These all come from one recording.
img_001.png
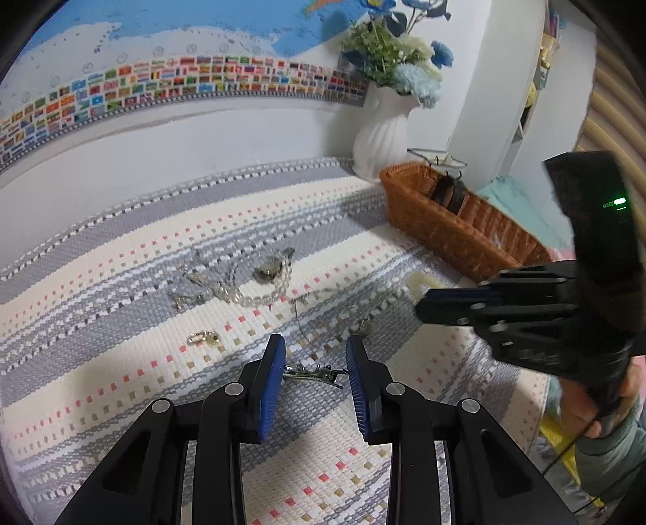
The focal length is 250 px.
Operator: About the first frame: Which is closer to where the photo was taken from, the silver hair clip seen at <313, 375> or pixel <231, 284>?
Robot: The silver hair clip seen at <313, 375>.
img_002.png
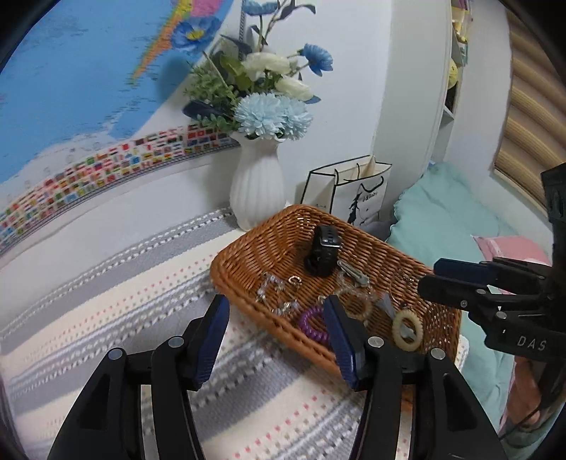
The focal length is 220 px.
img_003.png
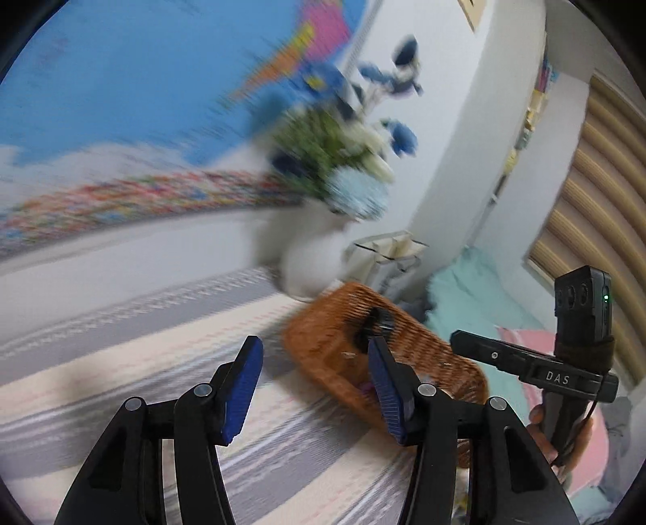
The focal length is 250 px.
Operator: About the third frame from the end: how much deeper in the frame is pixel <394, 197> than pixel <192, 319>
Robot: 3.9 inches.
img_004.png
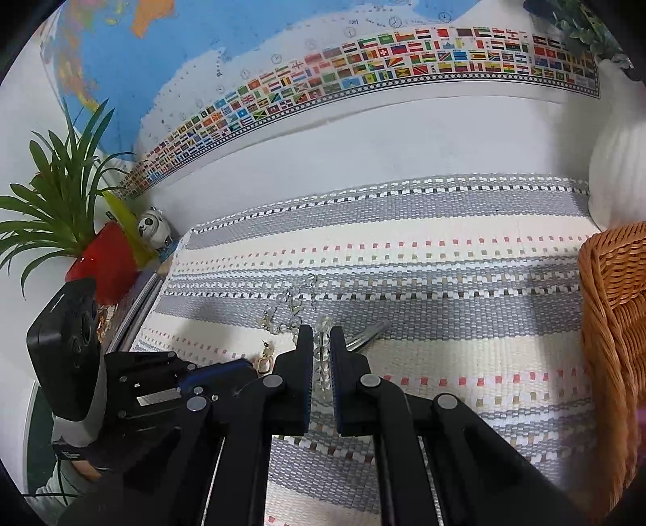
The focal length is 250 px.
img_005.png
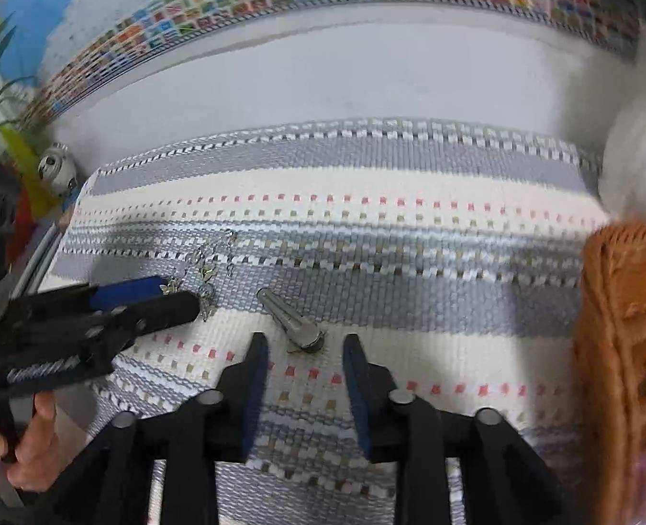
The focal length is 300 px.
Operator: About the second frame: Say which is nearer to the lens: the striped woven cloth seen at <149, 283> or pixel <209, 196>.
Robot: The striped woven cloth seen at <149, 283>.
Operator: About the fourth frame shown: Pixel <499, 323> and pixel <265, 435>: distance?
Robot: 6.5 inches.
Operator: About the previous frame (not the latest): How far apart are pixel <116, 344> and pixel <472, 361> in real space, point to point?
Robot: 17.6 inches.
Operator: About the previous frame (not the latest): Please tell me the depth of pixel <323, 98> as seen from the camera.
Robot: 8.6 inches.
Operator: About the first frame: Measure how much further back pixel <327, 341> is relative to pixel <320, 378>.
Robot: 1.0 inches.
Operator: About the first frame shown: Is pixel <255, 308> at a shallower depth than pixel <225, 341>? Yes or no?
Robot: No.
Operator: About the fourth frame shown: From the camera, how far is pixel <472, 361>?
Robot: 5.3 inches.
